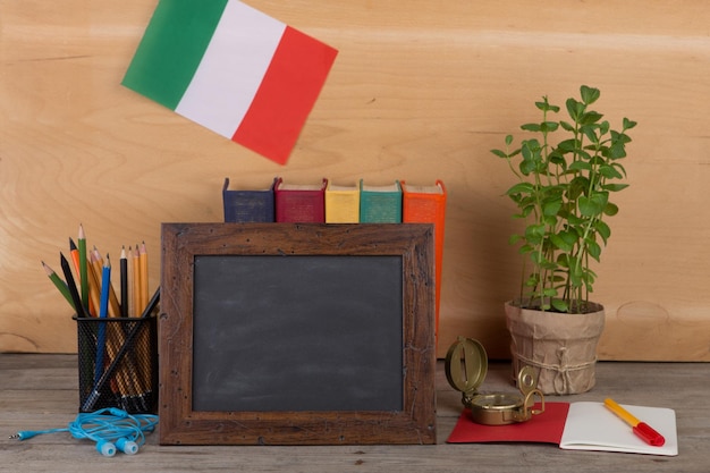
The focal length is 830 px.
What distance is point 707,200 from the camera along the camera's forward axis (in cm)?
130

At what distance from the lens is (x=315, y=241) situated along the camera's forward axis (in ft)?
3.11

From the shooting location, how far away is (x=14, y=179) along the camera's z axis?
4.25 feet

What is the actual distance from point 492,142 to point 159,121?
1.70ft

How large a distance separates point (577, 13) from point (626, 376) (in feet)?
1.83

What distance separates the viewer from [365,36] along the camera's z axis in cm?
128

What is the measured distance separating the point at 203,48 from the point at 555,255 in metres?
0.63

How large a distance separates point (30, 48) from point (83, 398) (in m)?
0.58

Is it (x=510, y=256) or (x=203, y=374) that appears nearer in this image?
(x=203, y=374)

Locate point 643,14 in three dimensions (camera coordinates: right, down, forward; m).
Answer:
(0.45, -0.34, 1.28)

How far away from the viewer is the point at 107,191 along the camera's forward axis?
1.29 meters

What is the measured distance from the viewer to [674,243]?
1308mm

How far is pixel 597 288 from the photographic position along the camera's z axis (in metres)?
1.31

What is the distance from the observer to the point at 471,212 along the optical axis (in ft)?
4.25

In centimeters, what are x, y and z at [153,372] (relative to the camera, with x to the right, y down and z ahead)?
(-25, 17, 103)

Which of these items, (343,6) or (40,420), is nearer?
(40,420)

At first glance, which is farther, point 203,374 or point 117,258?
point 117,258

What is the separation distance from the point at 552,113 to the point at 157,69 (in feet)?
2.01

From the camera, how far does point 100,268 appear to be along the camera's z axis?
106cm

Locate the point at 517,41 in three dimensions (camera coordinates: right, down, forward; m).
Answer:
(0.25, -0.30, 1.28)

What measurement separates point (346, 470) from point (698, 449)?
39cm
